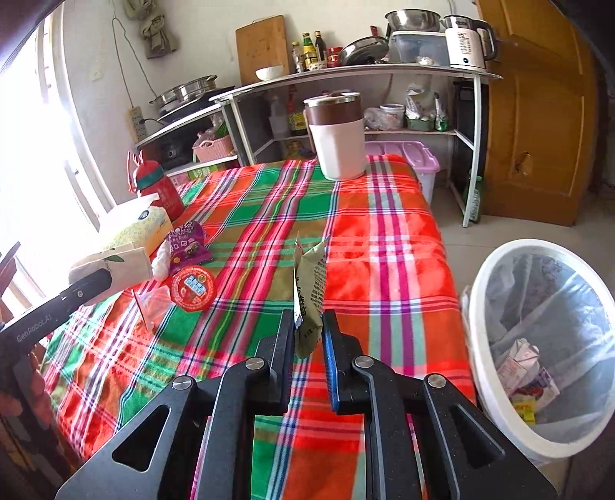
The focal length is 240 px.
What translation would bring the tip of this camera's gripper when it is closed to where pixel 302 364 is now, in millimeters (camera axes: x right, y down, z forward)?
(-3, 39, 29)

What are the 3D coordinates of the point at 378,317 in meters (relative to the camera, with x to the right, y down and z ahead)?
(0.057, 0.045, 0.176)

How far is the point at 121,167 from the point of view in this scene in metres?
0.96

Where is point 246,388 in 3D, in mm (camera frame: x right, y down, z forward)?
(-19, 42, 66)

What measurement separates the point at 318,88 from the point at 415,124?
1.707 feet

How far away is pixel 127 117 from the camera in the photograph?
0.88 m

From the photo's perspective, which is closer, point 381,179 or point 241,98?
point 381,179

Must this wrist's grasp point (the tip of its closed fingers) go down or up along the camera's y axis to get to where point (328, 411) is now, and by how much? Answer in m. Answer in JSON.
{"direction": "down", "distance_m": 0.061}

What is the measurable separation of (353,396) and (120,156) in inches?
58.86

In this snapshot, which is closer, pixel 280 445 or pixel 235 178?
pixel 280 445

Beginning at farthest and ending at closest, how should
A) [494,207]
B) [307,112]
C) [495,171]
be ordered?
[494,207], [495,171], [307,112]

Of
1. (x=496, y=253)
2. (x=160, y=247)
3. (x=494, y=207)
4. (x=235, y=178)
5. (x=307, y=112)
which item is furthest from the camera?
(x=494, y=207)

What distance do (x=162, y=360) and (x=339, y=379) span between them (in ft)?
0.62

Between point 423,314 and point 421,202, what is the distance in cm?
17.4

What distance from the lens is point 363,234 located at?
0.815ft

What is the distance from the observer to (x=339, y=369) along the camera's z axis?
75mm

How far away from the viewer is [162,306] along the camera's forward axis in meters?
0.23

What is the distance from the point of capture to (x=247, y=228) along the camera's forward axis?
302mm

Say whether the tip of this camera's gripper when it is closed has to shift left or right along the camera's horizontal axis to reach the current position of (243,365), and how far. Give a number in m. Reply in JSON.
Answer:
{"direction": "left", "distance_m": 0.023}

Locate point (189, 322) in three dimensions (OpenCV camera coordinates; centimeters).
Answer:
(-11.4, 6.3, 20.7)

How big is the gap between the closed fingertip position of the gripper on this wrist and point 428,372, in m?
0.09

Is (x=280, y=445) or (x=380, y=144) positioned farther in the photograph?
(x=380, y=144)

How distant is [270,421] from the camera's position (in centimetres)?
12.9

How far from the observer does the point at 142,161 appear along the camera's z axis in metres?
0.32

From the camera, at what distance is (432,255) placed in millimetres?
203

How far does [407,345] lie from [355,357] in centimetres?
9.2

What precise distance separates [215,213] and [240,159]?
73.4 centimetres
